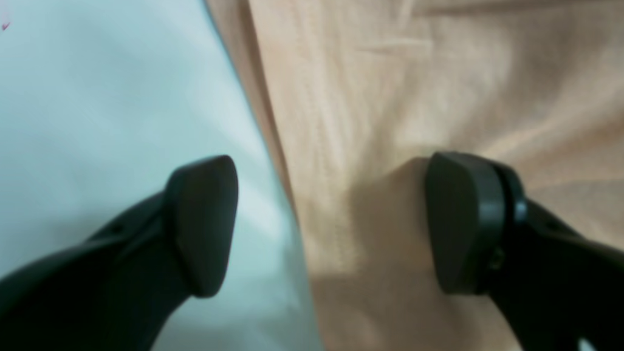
- sensor-to-spot at (300, 270) distance (cm): 14
- sensor-to-spot at (248, 94) distance (cm): 13
- sensor-to-spot at (207, 316) distance (cm): 16
